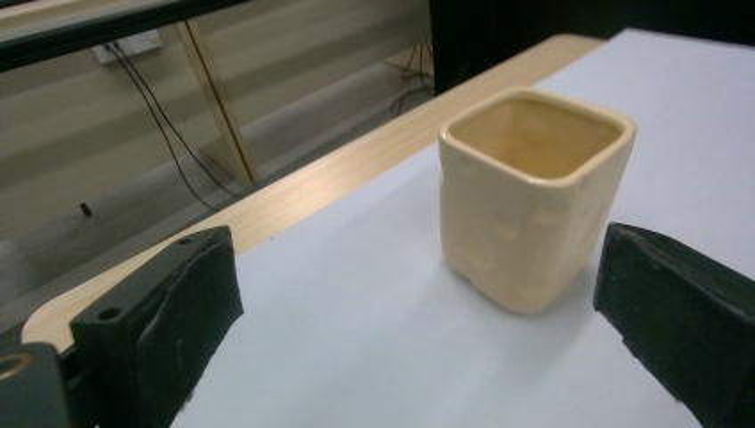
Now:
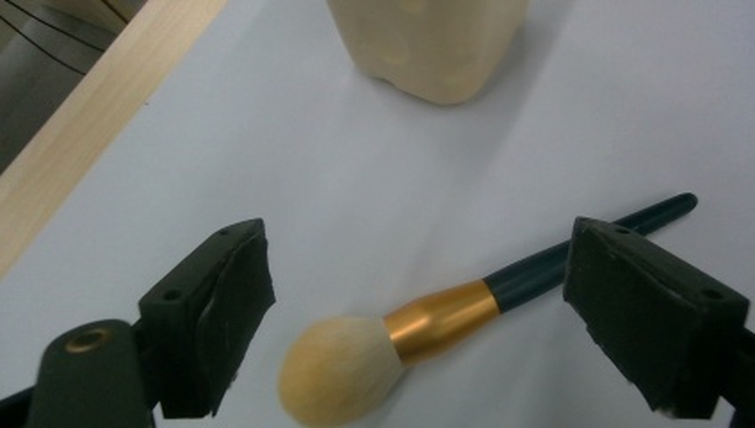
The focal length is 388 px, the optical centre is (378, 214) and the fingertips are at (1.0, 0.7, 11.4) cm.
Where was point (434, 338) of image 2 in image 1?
out of view
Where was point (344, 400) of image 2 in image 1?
out of view
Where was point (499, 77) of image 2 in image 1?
[561, 303]
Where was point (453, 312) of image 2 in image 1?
out of view
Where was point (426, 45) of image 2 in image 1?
[510, 261]
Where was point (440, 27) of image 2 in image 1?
[524, 252]
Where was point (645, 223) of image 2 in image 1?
out of view
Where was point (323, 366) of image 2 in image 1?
out of view
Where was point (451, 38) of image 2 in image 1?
[530, 262]
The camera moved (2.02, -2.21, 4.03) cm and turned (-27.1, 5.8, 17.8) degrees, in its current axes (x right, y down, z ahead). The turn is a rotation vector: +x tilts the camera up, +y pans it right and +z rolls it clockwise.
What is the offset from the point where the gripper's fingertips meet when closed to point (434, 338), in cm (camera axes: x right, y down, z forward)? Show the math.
Match in image 1: out of view, so can't triangulate
Estimated depth: about 15.3 cm
Right of the camera = (x - centre x) * depth / focal length = (434 - 378) * 15.3 / 388 = 2.2 cm
Down from the camera = (y - centre y) * depth / focal length = (338 - 214) * 15.3 / 388 = 4.9 cm
From the fingertips = (right, down, depth) - fingertips = (2.2, 4.9, 15.3) - (1.0, 0.7, 11.4) = (1.2, 4.2, 3.9) cm
Is that point where the fingertips would close? no
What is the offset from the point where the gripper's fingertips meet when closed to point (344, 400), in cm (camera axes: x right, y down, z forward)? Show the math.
Match in image 1: out of view, so can't triangulate
Estimated depth: about 14.5 cm
Right of the camera = (x - centre x) * depth / focal length = (344 - 378) * 14.5 / 388 = -1.3 cm
Down from the camera = (y - centre y) * depth / focal length = (400 - 214) * 14.5 / 388 = 7.0 cm
From the fingertips = (right, down, depth) - fingertips = (-1.3, 7.0, 14.5) - (1.0, 0.7, 11.4) = (-2.3, 6.3, 3.1) cm
Is that point where the fingertips would close? no
